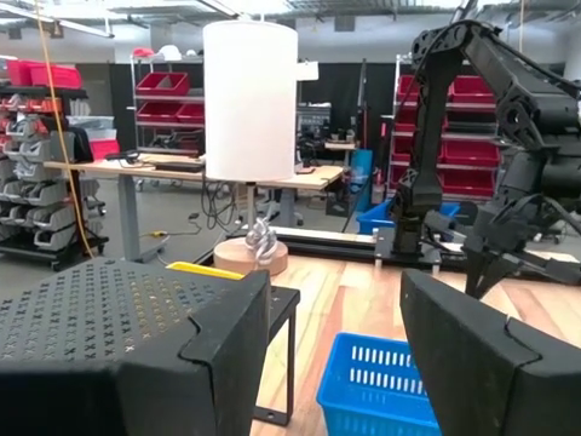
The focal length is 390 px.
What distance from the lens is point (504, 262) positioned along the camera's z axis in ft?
1.484

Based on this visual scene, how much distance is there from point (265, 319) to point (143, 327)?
8.19 inches

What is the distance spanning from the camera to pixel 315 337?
1.686 feet

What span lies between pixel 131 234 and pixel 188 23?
3084 millimetres

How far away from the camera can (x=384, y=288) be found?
660 mm

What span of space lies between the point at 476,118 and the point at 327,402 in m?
4.044

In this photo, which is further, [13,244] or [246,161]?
[13,244]

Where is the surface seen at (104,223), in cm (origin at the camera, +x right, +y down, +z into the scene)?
(-161.7, 4.8, 345.2)

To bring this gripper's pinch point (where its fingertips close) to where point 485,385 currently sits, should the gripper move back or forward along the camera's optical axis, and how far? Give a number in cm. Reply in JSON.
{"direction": "back", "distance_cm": 4.4}

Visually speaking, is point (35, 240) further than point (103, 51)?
No

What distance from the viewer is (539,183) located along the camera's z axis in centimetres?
43.3

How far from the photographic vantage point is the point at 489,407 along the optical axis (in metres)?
0.064

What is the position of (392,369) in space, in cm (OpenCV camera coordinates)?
(10.6, 15.7, 39.8)

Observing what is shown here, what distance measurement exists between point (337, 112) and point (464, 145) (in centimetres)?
132.5

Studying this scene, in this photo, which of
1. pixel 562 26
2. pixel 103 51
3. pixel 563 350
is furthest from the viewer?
pixel 103 51

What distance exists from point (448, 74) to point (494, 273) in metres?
0.357

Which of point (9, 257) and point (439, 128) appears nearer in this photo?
point (439, 128)

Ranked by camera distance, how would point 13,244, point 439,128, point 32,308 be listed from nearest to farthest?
point 32,308 < point 439,128 < point 13,244

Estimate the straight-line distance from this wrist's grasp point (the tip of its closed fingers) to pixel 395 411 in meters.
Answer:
0.336

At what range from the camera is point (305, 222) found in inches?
116.58

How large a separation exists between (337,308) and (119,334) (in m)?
0.382

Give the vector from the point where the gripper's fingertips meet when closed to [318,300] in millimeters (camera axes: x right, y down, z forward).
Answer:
(32, 110, 506)

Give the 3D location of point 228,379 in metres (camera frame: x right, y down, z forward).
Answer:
(-0.011, 0.028, 0.067)

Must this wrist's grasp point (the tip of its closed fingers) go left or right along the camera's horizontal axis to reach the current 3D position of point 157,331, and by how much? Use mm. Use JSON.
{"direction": "left", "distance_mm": 104}

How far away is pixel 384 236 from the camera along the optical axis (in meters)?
0.842

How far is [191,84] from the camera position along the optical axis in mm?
4703

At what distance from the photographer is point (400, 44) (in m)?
4.337
